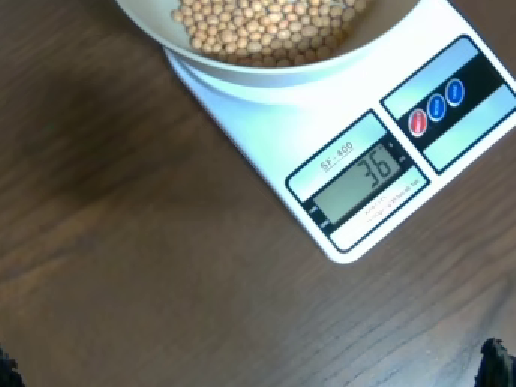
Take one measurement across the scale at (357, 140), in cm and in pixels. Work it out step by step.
Physical size ≈ 15.3 cm
Edges: (252, 163), (446, 2)
Size in the image = √((446 − 252)² + (163 − 2)²) = 252 px
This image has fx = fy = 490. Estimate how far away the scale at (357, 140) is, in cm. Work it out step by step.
Distance from the camera = focal length × physical size ÷ size in the image = 490 × 15.3 ÷ 252 = 29.8 cm
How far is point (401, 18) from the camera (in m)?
0.212
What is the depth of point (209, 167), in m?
0.307
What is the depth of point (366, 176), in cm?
28.5
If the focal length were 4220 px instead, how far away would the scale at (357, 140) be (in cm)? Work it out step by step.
Distance from the camera = focal length × physical size ÷ size in the image = 4220 × 15.3 ÷ 252 = 256.2 cm
